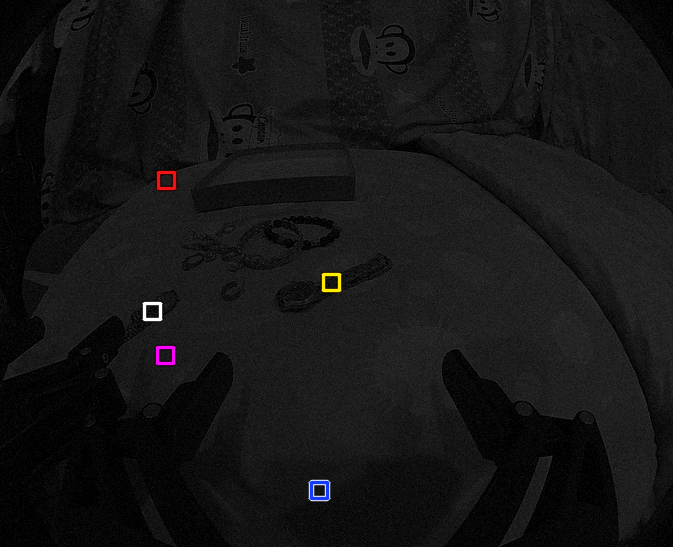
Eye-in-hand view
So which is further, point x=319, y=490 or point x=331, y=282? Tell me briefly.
Between point x=319, y=490 and point x=331, y=282, the more distant from the lens is point x=331, y=282.
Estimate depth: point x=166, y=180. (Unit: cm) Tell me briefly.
The range from the camera to point x=166, y=180 is 43.2 centimetres.
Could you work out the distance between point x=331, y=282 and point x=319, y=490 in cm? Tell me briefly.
Measured in 3D, the distance from point x=331, y=282 to point x=319, y=490 is 13.5 centimetres.
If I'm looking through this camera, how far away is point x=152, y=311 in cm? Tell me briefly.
Point x=152, y=311 sits 16.7 centimetres from the camera.
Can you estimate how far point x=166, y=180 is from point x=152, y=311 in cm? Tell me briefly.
The 3D distance between point x=152, y=311 and point x=166, y=180 comes to 41.6 centimetres.
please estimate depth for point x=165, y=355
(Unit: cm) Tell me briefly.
Point x=165, y=355 is at a depth of 14.3 centimetres.
